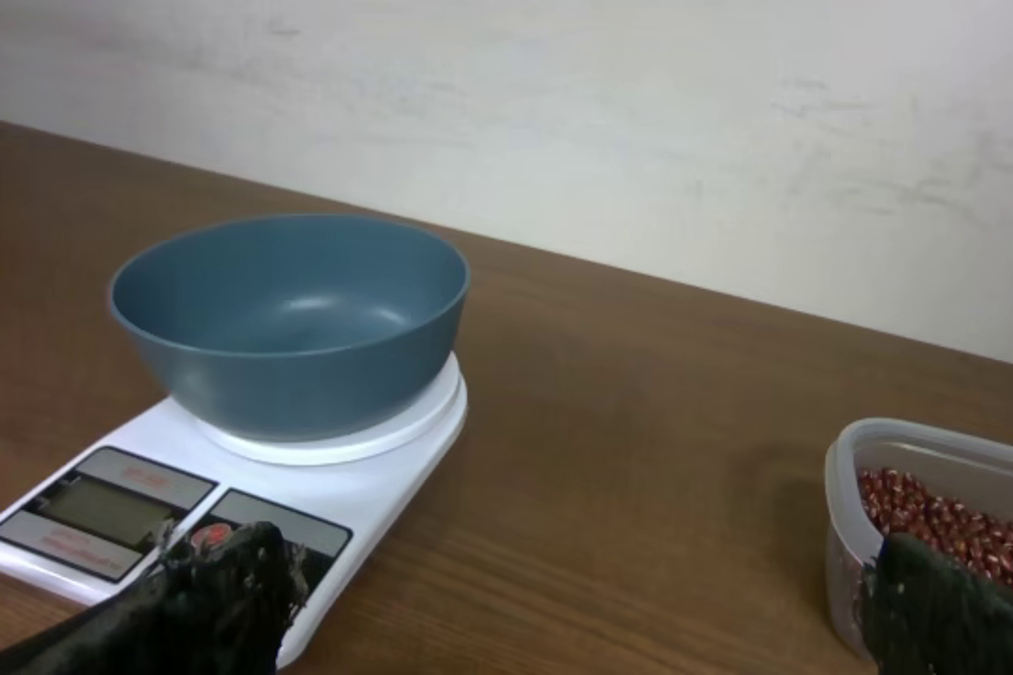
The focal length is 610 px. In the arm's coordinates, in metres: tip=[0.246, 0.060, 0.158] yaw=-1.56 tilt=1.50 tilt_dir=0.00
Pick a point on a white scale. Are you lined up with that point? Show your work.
White scale: at (167, 467)
Going straight down, the gripper lands: below the image
Gap right in the image ~ -0.188 m
Gap up in the image ~ 0.158 m
Image right, in the arm's axes = (cos(yaw), sin(yaw)) = (cos(-1.56), sin(-1.56)) = (0.011, -1.000)
Image up, in the arm's axes = (-sin(yaw), cos(yaw)) = (1.000, 0.011)
Move = gap right * image right + gap up * image up = -0.188 * (0.011, -1.000) + 0.158 * (1.000, 0.011) = (0.156, 0.190) m
New position = tip + move = (0.246, 0.060) + (0.156, 0.190) = (0.402, 0.250) m
Distance to move = sqrt(0.156**2 + 0.190**2) = 0.246 m
Lined up (within 0.02 m)? 0.246 >= 0.02, so no
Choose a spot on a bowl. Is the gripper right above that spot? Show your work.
Bowl: at (287, 312)
Going straight down, the gripper lands: below the image
Gap right in the image ~ -0.176 m
Gap up in the image ~ 0.272 m
Image right, in the arm's axes = (cos(yaw), sin(yaw)) = (cos(-1.56), sin(-1.56)) = (0.011, -1.000)
Image up, in the arm's axes = (-sin(yaw), cos(yaw)) = (1.000, 0.011)
Move = gap right * image right + gap up * image up = -0.176 * (0.011, -1.000) + 0.272 * (1.000, 0.011) = (0.270, 0.179) m
New position = tip + move = (0.246, 0.060) + (0.270, 0.179) = (0.516, 0.239) m
Distance to move = sqrt(0.270**2 + 0.179**2) = 0.324 m
Lined up (within 0.02 m)? 0.324 >= 0.02, so no
